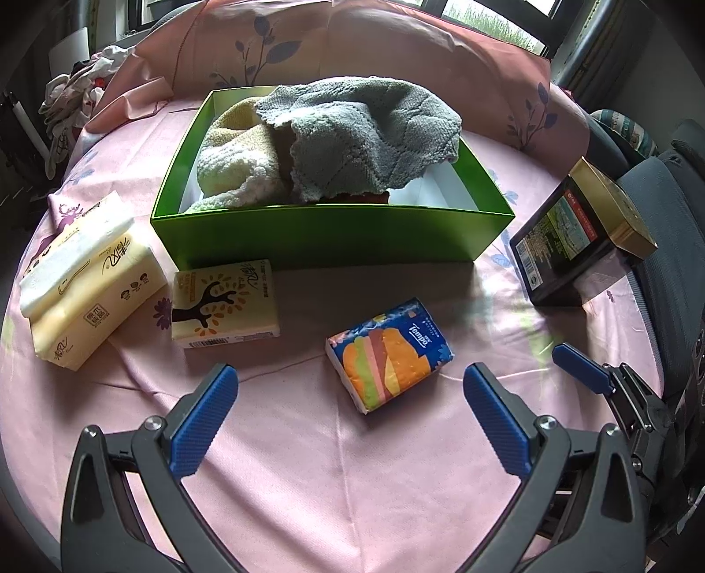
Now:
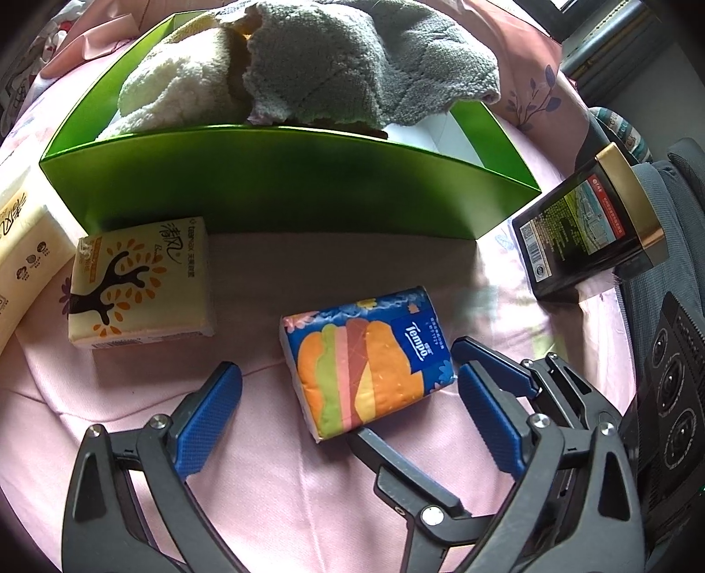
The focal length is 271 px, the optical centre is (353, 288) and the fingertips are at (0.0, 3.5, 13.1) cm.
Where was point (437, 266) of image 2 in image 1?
[440, 285]
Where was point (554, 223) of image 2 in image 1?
[541, 237]
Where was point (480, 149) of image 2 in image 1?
[469, 185]
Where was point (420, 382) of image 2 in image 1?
[426, 362]
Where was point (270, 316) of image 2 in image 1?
[318, 324]
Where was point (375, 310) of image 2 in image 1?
[386, 321]
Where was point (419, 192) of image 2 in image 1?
[416, 233]
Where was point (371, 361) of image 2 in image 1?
[389, 354]
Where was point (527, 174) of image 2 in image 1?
[504, 205]
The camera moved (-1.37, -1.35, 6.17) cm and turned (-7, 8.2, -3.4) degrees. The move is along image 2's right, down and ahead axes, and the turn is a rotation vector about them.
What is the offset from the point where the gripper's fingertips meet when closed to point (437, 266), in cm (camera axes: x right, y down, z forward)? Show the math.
Match in image 1: (440, 285)
Lens distortion: small
Corrected for the turn = (440, 285) rotated by (7, -8.2, 3.4) degrees = (400, 256)
Disparity in x = 400 - 437 = -37 px
Pixels from centre = 400 - 353 = 47 px
Depth = (focal length * move right - pixels from centre * move ahead) / disparity = (271 * (-1.37) - 47 * 6.17) / (-37) = (-371.27 - 289.99) / (-37) = -661.26 / (-37) = 17.9 cm
Right of the camera: about 5.8 cm
Down from the camera: about -1.5 cm
From the fingertips = (right, down, depth) - fingertips = (5.8, -1.5, 17.9) - (0.0, 3.5, 13.1) = (5.8, -5.0, 4.8) cm
Between the fingers? no
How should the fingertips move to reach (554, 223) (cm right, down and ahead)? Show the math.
Match in image 1: (541, 237)
Lens distortion: too large to triangulate
Estimated depth: about 19.0 cm
Right of the camera: about 18.3 cm
Down from the camera: about -5.9 cm
From the fingertips = (right, down, depth) - fingertips = (18.3, -5.9, 19.0) - (0.0, 3.5, 13.1) = (18.3, -9.4, 5.9) cm
Between the fingers? no
